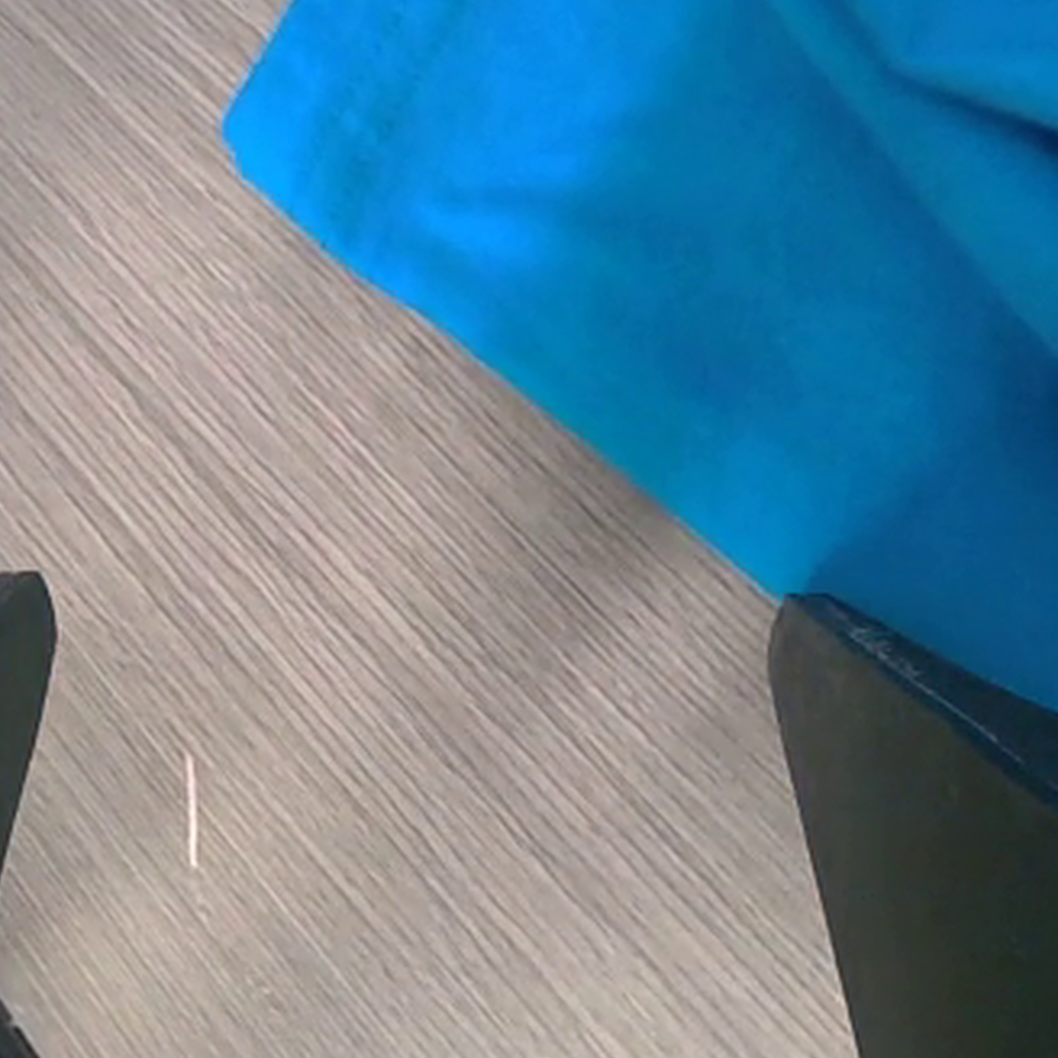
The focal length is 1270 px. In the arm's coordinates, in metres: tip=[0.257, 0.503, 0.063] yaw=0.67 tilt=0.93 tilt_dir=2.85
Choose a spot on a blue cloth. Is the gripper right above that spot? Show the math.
Blue cloth: pixel (908, 101)
Spot straight below the gripper: (582, 554)
Error right in the image ~ 0.047 m
Error up in the image ~ 0.058 m
Image right, in the arm's axes = (cos(yaw), sin(yaw)) = (cos(0.67), sin(0.67)) = (0.784, 0.621)
Image up, in the arm's axes = (-sin(yaw), cos(yaw)) = (-0.621, 0.784)
Move = error right * image right + error up * image up = 0.047 * (0.784, 0.621) + 0.058 * (-0.621, 0.784) = (0.001, 0.075) m
New position = tip + move = (0.257, 0.503) + (0.001, 0.075) = (0.258, 0.578) m
Distance to move = sqrt(0.001**2 + 0.075**2) = 0.075 m
Lined up (within 0.02 m)? 0.075 >= 0.02, so no
